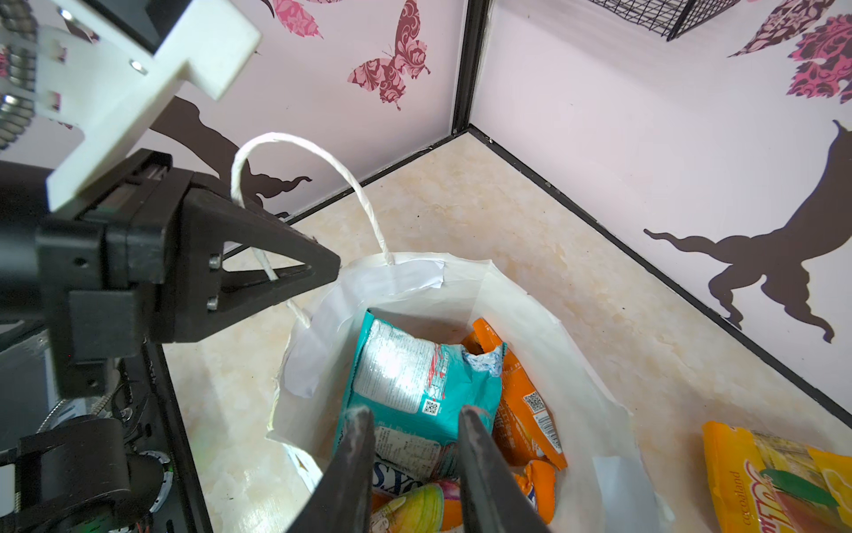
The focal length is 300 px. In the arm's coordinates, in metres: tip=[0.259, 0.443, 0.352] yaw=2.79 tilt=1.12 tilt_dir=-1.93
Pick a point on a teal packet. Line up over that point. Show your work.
Teal packet: pixel (415, 380)
Spot straight below the gripper: (407, 469)
Offset right in the image ≈ 0.006 m
Offset up in the image ≈ 0.052 m
Image right, in the arm's axes = (cos(yaw), sin(yaw)) = (cos(2.79), sin(2.79)) = (-0.939, 0.344)
Image up, in the arm's axes = (-sin(yaw), cos(yaw)) = (-0.344, -0.939)
Move = offset right × image right + offset up × image up = 0.006 × (-0.939, 0.344) + 0.052 × (-0.344, -0.939) = (-0.024, -0.047) m
New position = tip + move = (0.259, 0.443) + (-0.024, -0.047) = (0.235, 0.396) m
Length of the move = √((-0.024)² + (-0.047)²) = 0.053 m
Lined up before the move (within 0.02 m)? 0.053 ≥ 0.02, so no
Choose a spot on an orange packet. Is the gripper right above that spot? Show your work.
Orange packet: pixel (525, 430)
Spot straight below the gripper: (407, 469)
Offset right in the image ≈ 0.106 m
Offset up in the image ≈ 0.026 m
Image right, in the arm's axes = (cos(yaw), sin(yaw)) = (cos(2.79), sin(2.79)) = (-0.939, 0.344)
Image up, in the arm's axes = (-sin(yaw), cos(yaw)) = (-0.344, -0.939)
Move = offset right × image right + offset up × image up = 0.106 × (-0.939, 0.344) + 0.026 × (-0.344, -0.939) = (-0.108, 0.012) m
New position = tip + move = (0.259, 0.443) + (-0.108, 0.012) = (0.151, 0.455) m
Length of the move = √((-0.108)² + 0.012²) = 0.109 m
Lined up (within 0.02 m)? 0.109 ≥ 0.02, so no
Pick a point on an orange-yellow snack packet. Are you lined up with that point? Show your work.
Orange-yellow snack packet: pixel (764, 495)
Spot straight below the gripper: (407, 469)
Offset right in the image ≈ 0.355 m
Offset up in the image ≈ -0.018 m
Image right, in the arm's axes = (cos(yaw), sin(yaw)) = (cos(2.79), sin(2.79)) = (-0.939, 0.344)
Image up, in the arm's axes = (-sin(yaw), cos(yaw)) = (-0.344, -0.939)
Move = offset right × image right + offset up × image up = 0.355 × (-0.939, 0.344) + (-0.018) × (-0.344, -0.939) = (-0.327, 0.139) m
New position = tip + move = (0.259, 0.443) + (-0.327, 0.139) = (-0.068, 0.582) m
Length of the move = √((-0.327)² + 0.139²) = 0.355 m
Lined up (within 0.02 m)? 0.355 ≥ 0.02, so no
